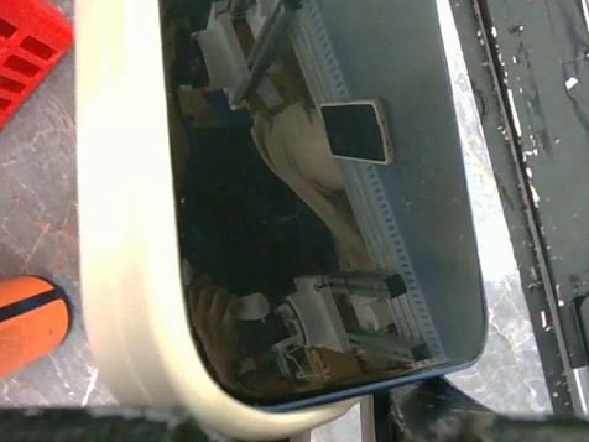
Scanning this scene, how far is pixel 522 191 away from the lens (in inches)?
14.03

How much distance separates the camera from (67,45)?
36.2 cm

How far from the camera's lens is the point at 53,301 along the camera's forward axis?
37.3 centimetres

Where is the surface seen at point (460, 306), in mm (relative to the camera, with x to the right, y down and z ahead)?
(31, 16, 97)

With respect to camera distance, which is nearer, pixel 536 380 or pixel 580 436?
pixel 580 436

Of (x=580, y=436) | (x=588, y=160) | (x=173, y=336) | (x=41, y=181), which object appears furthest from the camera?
(x=41, y=181)

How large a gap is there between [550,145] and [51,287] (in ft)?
1.161

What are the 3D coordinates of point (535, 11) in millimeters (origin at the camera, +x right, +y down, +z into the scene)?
(160, -139, 346)

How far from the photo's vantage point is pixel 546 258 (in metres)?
0.357

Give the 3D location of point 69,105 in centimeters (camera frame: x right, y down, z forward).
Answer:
(-15.2, -7.8, 38.3)

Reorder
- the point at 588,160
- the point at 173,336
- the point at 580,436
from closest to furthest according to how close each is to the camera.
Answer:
the point at 580,436
the point at 173,336
the point at 588,160

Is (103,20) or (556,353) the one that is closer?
(103,20)

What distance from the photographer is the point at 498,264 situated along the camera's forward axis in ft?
1.181

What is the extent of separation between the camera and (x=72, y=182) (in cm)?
38.7

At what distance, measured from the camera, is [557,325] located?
0.361 meters

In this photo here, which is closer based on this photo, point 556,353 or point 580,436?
point 580,436

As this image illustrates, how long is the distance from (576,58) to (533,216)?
0.354 feet

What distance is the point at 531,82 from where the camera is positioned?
349 mm

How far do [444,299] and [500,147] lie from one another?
28.9cm

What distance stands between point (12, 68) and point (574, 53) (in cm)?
35.4

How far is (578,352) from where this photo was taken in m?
0.357

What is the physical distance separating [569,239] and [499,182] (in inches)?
2.48

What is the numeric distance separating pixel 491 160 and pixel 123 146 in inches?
13.37
